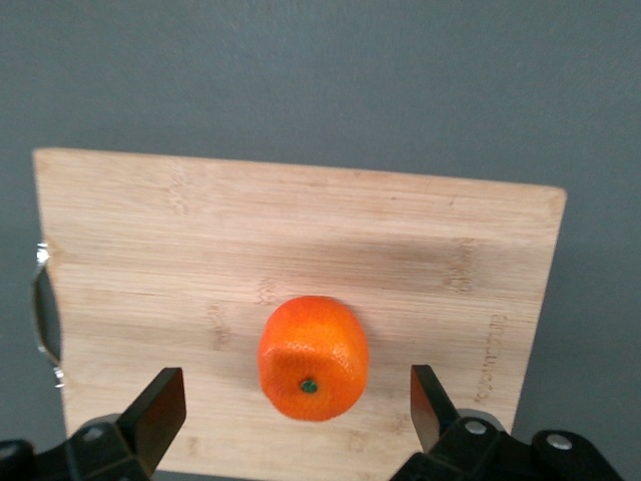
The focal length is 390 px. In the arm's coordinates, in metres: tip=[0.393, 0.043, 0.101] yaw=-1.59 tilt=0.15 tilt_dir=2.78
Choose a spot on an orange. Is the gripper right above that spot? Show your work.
Orange: at (312, 348)
Where the gripper would land: (308, 339)
Offset right in the image ≈ 0.003 m
Offset up in the image ≈ -0.004 m
Image right, in the arm's axes = (cos(yaw), sin(yaw)) = (cos(-1.59), sin(-1.59)) = (-0.019, -1.000)
Image up, in the arm's axes = (-sin(yaw), cos(yaw)) = (1.000, -0.019)
Move = offset right · image right + offset up · image up = 0.003 · (-0.019, -1.000) + (-0.004) · (1.000, -0.019) = (-0.004, -0.003) m
New position = tip + move = (0.393, 0.043) + (-0.004, -0.003) = (0.389, 0.040) m
Distance to move = √((-0.004)² + (-0.003)²) = 0.005 m
Lined up (within 0.02 m)? 0.005 < 0.02, so yes
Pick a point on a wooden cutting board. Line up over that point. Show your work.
Wooden cutting board: at (176, 253)
Where the gripper would land: (308, 339)
Offset right in the image ≈ -0.091 m
Offset up in the image ≈ 0.036 m
Image right, in the arm's axes = (cos(yaw), sin(yaw)) = (cos(-1.59), sin(-1.59)) = (-0.019, -1.000)
Image up, in the arm's axes = (-sin(yaw), cos(yaw)) = (1.000, -0.019)
Move = offset right · image right + offset up · image up = -0.091 · (-0.019, -1.000) + 0.036 · (1.000, -0.019) = (0.038, 0.090) m
New position = tip + move = (0.393, 0.043) + (0.038, 0.090) = (0.431, 0.133) m
Distance to move = √(0.038² + 0.090²) = 0.098 m
Lined up already (within 0.02 m)? 0.098 ≥ 0.02, so no
